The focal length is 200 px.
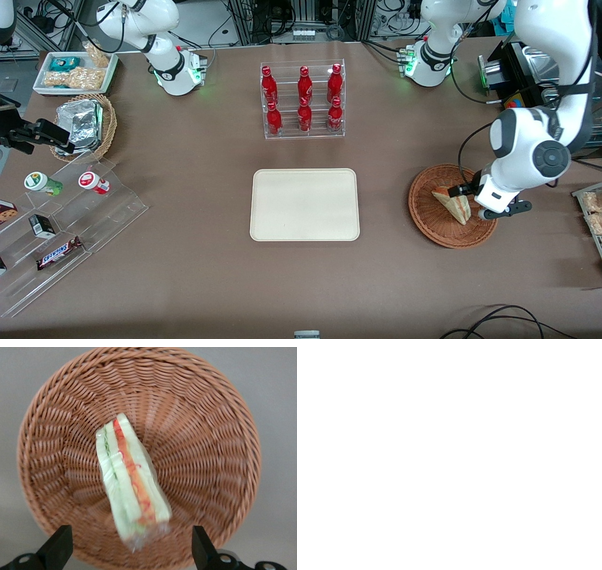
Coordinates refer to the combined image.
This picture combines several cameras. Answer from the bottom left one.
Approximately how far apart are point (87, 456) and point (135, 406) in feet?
0.32

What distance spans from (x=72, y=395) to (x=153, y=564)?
0.25 m

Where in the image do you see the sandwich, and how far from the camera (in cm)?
(131,482), 19.6 cm

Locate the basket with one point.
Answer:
[205, 413]

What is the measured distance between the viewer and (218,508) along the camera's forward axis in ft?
0.92

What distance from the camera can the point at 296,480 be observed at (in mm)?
297

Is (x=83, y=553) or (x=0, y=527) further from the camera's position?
(x=0, y=527)

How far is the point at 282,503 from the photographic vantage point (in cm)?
30.7

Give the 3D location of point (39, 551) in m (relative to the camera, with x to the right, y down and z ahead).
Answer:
(-0.061, 0.052, 0.113)

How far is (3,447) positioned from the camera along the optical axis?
30.3cm

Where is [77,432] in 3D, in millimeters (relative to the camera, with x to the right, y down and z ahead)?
(-97, -35, 281)

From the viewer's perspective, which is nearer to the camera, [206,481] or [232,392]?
[232,392]

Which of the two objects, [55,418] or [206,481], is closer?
[55,418]

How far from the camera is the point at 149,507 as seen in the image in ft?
0.60

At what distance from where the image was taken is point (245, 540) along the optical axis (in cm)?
32.4

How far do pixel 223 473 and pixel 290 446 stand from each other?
10.5cm

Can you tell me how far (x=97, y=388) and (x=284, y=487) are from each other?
0.985ft

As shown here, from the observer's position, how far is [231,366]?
265 mm

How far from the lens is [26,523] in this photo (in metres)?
0.33
